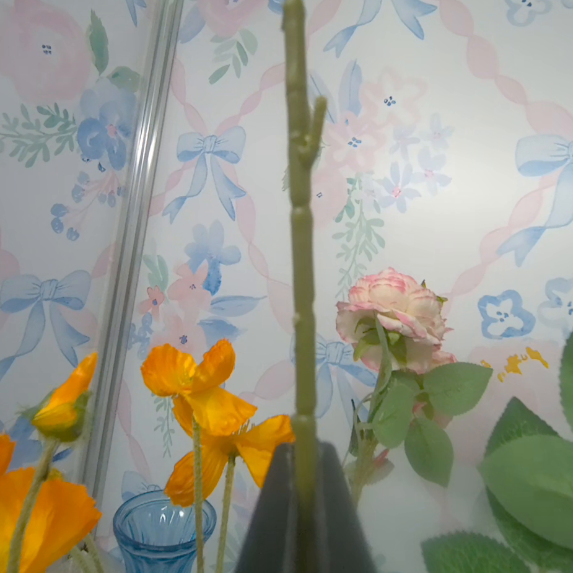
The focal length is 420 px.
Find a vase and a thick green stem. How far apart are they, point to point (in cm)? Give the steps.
Vase: at (152, 524), depth ~ 41.7 cm
Thick green stem: at (52, 444), depth ~ 13.9 cm
Difference in the image plane ~ 22.1 cm
Depth difference = 41.7 - 13.9 = 27.8 cm
Total distance = sqrt(difference in the image plane**2 + depth difference**2) = sqrt(22.1**2 + 27.8**2) = 35.5 cm
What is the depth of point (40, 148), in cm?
60.6
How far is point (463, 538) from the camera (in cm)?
13.9
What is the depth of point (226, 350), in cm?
20.1
